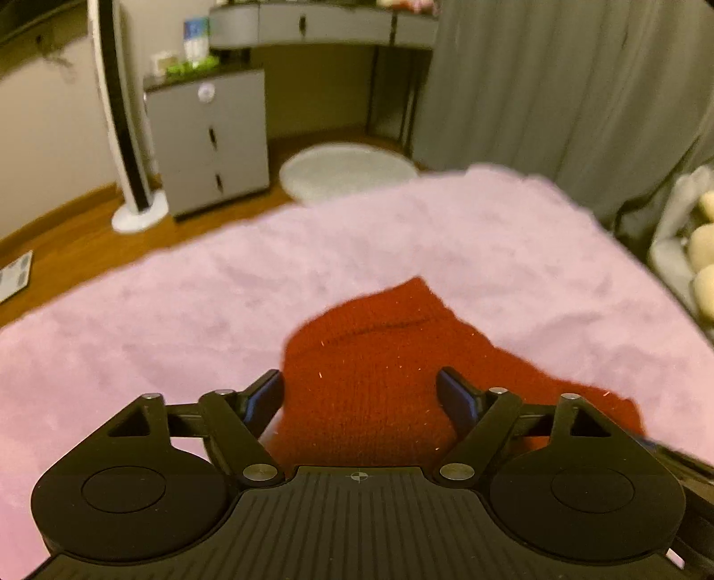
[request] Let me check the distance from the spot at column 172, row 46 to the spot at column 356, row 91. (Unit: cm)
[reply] 99.1
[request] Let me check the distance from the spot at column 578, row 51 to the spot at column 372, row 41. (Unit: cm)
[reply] 75.3
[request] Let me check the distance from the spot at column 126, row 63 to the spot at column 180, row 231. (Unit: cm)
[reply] 75.5
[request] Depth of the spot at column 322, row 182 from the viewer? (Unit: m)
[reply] 1.331
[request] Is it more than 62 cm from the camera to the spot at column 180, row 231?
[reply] yes
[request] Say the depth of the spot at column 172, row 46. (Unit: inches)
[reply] 34.4
